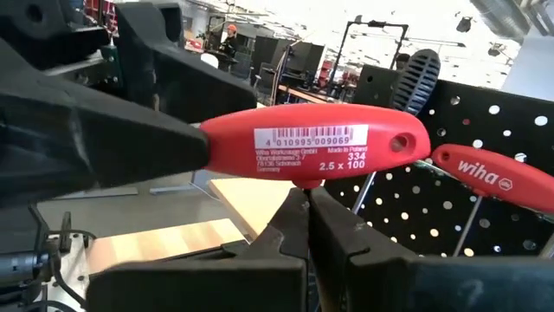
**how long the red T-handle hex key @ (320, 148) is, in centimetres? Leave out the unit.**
7.1

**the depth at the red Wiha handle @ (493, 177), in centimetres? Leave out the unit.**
16.9

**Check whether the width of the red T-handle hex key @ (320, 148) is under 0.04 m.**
Yes.

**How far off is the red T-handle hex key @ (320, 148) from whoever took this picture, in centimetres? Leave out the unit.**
8.6

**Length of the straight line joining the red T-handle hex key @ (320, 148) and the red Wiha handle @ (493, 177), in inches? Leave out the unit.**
5.7

